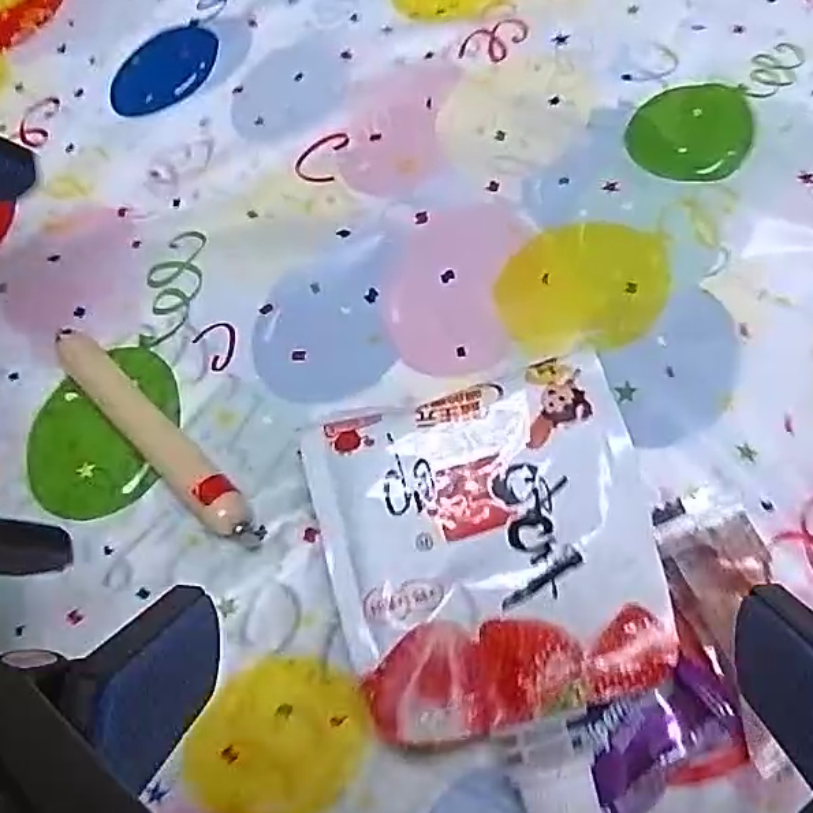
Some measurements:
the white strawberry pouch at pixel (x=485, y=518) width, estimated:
68 millimeters
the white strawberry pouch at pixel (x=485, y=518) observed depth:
213 millimeters
